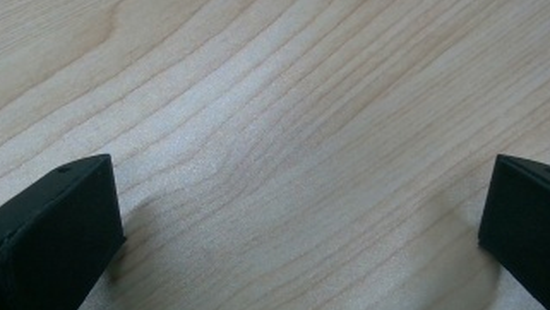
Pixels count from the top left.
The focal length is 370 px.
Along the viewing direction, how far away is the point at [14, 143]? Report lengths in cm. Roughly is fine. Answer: 11 cm
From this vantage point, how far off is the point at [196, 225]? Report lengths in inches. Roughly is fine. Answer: 4 in
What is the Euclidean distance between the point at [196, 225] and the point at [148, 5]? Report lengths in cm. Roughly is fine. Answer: 8 cm
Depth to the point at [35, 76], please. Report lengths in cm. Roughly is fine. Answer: 12 cm
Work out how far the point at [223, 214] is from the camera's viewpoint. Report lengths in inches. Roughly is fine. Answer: 4 in
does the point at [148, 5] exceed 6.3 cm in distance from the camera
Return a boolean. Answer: true
